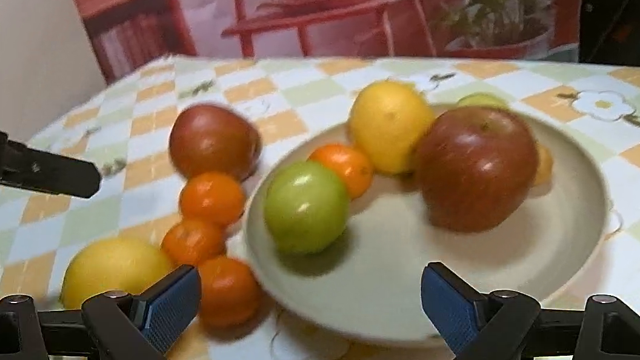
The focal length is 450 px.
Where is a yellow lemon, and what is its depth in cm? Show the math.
Pixel: (389, 125)
Edge pixels: (369, 161), (407, 83)
Size in the image = sqrt((407 - 369)**2 + (161 - 83)**2) = 87 px
Real size ~ 5.4 cm
Distance from the camera = focal length * real size / size in the image = 450 * 5.4 / 87 = 27.9 cm
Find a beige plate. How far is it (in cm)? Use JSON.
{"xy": [543, 274], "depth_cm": 18.8}
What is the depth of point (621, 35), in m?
1.022
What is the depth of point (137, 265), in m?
0.193
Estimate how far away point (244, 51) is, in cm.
94.3
